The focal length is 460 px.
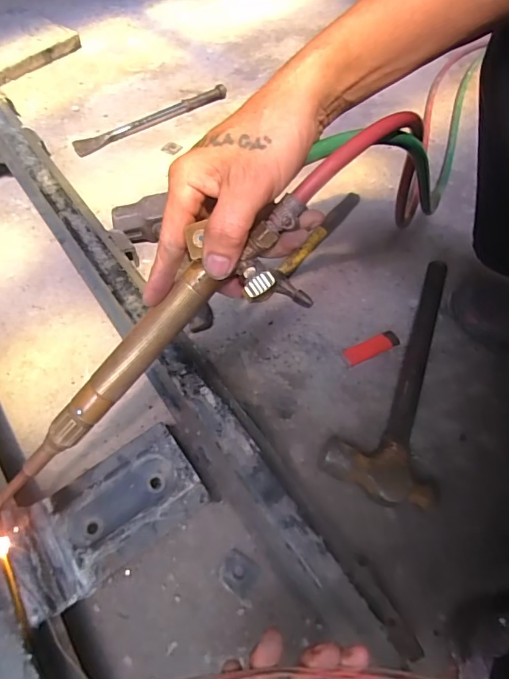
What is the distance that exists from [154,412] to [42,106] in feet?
2.58

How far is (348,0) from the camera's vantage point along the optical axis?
1272 millimetres

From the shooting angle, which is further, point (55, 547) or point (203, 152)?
point (55, 547)

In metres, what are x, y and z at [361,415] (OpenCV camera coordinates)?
(0.125, 0.088, 0.590)

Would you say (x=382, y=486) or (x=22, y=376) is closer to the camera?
(x=382, y=486)

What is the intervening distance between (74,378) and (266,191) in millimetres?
441

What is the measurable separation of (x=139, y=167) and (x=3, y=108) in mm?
305

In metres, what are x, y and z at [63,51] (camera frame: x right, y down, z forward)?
(-0.482, -0.726, 1.051)

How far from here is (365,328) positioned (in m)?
0.66

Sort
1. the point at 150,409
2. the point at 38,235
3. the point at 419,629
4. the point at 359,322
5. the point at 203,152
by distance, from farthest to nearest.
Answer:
1. the point at 38,235
2. the point at 359,322
3. the point at 150,409
4. the point at 419,629
5. the point at 203,152

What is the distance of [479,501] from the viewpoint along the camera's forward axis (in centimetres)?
54.9

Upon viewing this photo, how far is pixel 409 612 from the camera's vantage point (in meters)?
0.49

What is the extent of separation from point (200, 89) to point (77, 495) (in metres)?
0.90

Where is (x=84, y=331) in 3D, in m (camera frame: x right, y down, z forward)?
(-0.244, -0.012, 0.639)

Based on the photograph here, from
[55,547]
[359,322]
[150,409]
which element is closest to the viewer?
[55,547]

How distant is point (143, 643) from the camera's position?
459 millimetres

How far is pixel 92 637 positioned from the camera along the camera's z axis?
46.2cm

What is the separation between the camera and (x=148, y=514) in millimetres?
440

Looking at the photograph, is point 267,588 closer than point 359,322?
Yes

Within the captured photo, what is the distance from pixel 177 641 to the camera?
46.2cm

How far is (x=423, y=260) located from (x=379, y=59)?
0.49m

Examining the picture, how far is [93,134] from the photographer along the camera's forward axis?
2.922 ft

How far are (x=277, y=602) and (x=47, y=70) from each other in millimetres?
1180
